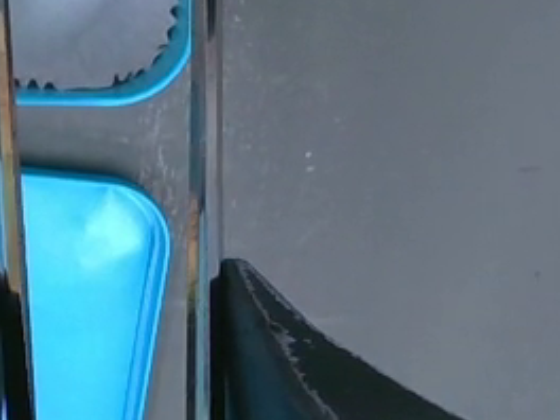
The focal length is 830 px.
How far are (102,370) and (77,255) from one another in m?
0.045

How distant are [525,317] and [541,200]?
47 mm

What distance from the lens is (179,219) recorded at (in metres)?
0.283

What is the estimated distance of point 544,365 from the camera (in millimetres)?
351

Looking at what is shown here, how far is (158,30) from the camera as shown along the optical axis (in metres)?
0.231

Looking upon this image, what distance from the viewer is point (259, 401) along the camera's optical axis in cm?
10.8

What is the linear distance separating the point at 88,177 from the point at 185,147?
0.034 meters

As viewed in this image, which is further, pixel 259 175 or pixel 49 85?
pixel 259 175

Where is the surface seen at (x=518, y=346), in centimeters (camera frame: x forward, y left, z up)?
(34.4, -9.0, -5.2)

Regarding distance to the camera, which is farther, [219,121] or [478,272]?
[478,272]

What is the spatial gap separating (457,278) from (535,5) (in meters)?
0.102

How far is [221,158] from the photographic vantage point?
0.918 ft

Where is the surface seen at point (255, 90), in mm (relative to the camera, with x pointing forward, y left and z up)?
(276, 9, 40)

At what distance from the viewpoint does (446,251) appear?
0.320 metres

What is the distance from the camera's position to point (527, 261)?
33.2cm

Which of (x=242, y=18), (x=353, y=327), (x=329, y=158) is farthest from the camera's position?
(x=353, y=327)

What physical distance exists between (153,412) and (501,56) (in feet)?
0.578

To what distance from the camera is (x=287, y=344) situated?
10.5 cm

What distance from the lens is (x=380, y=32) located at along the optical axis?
0.931ft

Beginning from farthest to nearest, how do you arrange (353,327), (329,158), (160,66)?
(353,327), (329,158), (160,66)

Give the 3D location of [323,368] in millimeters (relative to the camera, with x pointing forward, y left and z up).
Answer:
(98, -5, -18)

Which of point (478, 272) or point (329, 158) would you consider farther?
point (478, 272)

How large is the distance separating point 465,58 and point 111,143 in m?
0.125
